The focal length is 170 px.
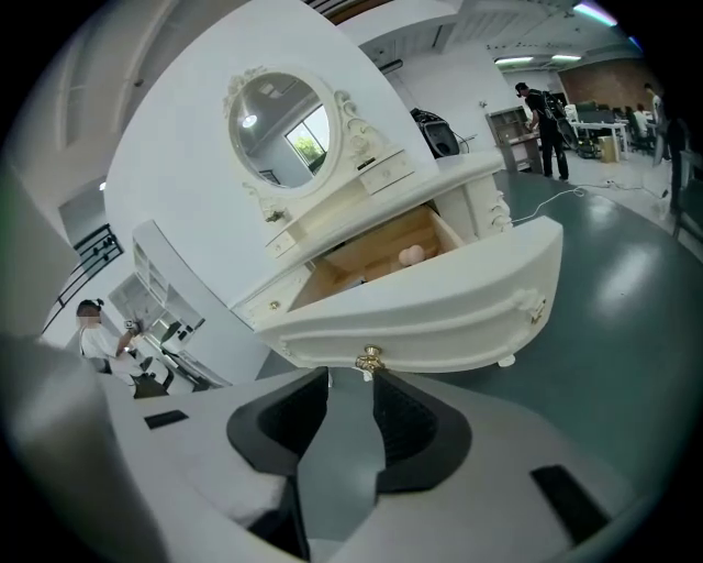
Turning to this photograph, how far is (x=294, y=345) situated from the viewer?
233 millimetres

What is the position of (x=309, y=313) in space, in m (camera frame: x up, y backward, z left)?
(-0.035, -0.187, 0.050)

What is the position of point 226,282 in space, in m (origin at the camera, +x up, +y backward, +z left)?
(0.015, -1.170, 1.027)

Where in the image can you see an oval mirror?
(279, 128)

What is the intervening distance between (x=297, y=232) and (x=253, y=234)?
0.337 metres

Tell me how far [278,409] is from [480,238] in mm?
409

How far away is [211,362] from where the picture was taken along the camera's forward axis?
3.683 ft

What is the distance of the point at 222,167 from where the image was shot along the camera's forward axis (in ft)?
2.012

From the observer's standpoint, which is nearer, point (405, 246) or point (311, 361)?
point (311, 361)

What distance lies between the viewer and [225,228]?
84.3cm

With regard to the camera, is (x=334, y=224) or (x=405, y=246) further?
(x=334, y=224)

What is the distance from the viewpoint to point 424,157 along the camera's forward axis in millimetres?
507

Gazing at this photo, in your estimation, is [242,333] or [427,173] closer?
[427,173]

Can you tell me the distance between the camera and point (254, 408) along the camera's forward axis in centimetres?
5.1

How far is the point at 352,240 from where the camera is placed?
1.313ft

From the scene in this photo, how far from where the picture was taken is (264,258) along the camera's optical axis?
0.935m

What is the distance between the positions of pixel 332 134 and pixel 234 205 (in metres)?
0.626

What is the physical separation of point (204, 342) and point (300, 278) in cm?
145.7

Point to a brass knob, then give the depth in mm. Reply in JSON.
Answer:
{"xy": [368, 360], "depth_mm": 156}
